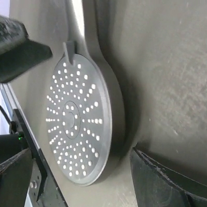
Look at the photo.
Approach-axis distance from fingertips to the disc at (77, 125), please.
1.2 in

